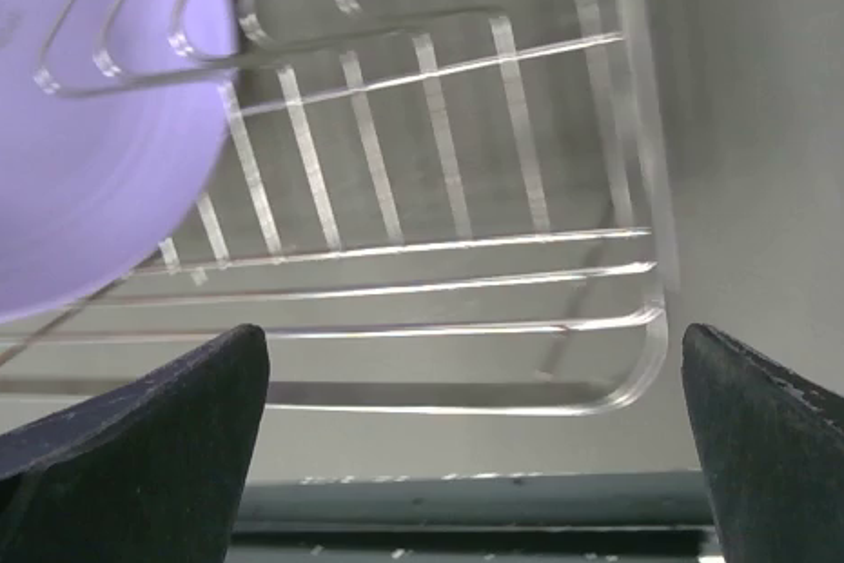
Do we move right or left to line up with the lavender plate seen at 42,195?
Left
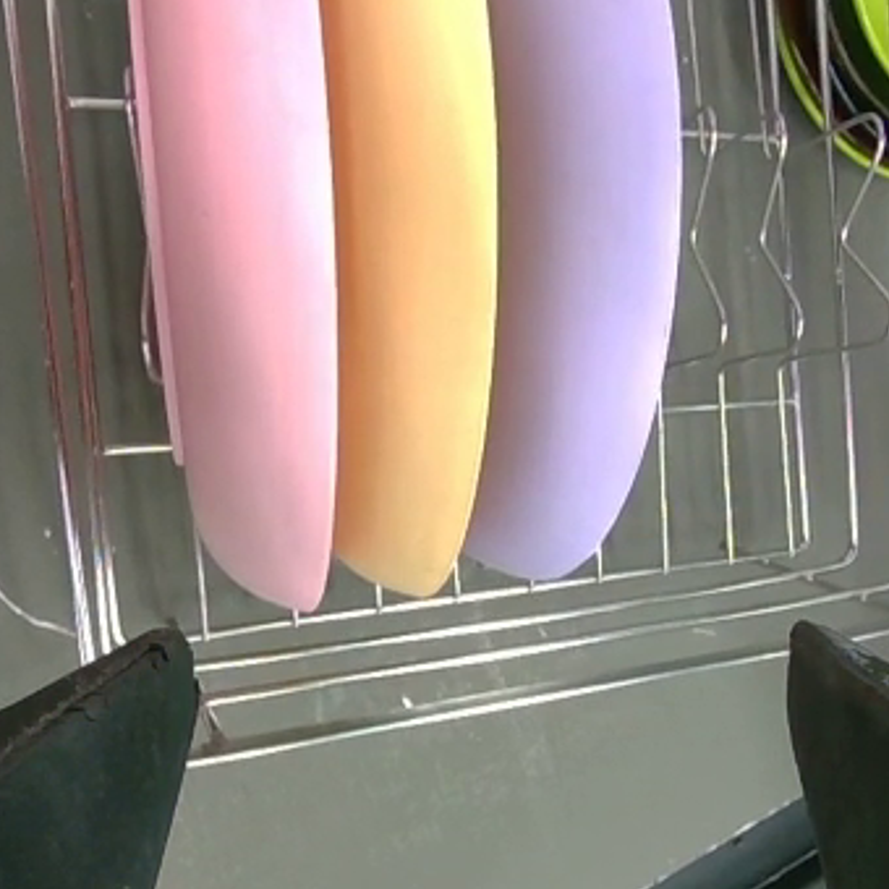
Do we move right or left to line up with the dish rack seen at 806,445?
Right
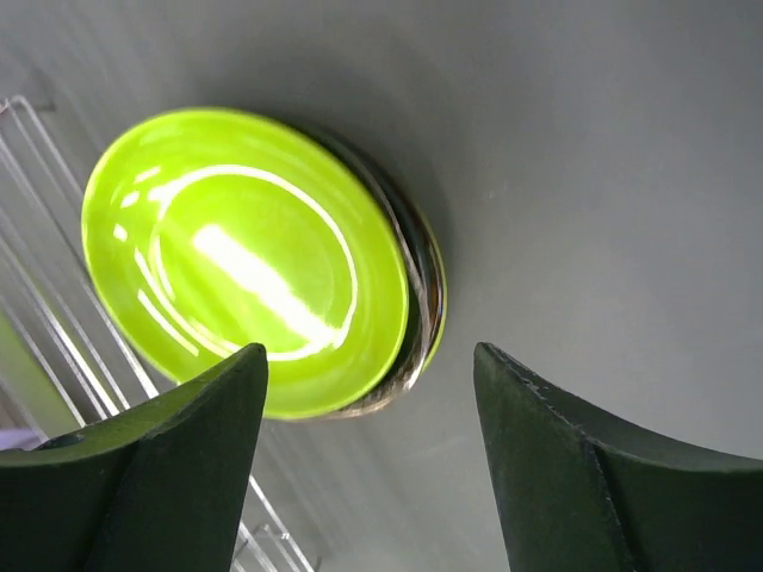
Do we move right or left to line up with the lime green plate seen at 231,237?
Left
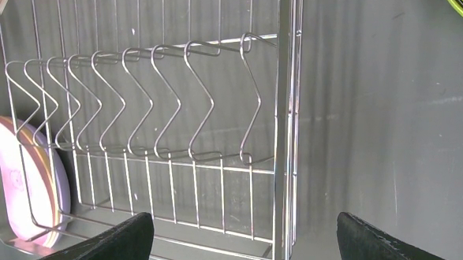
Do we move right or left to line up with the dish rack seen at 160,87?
Left
